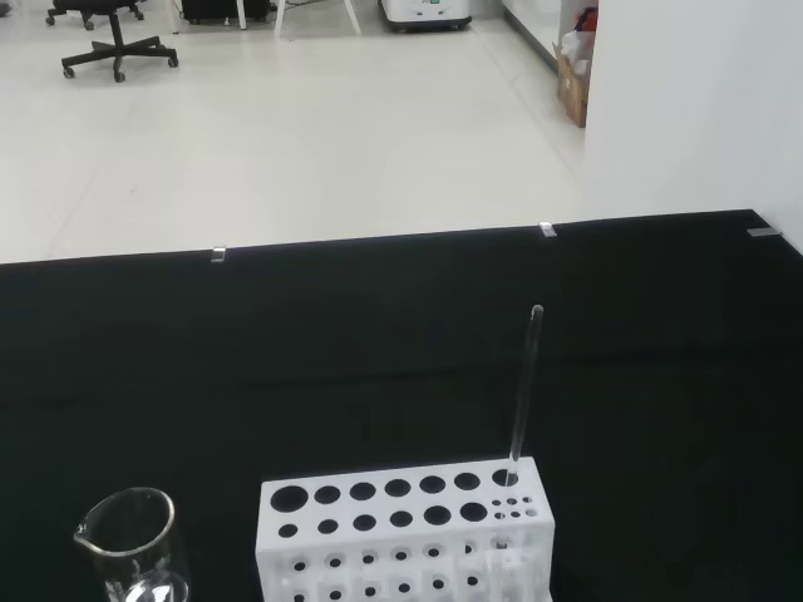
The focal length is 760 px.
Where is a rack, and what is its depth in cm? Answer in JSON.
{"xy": [402, 538], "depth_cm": 58.5}
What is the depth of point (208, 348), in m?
0.94
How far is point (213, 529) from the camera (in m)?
0.70
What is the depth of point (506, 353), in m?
0.92
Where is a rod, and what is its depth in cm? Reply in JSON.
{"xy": [522, 389], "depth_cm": 59.5}
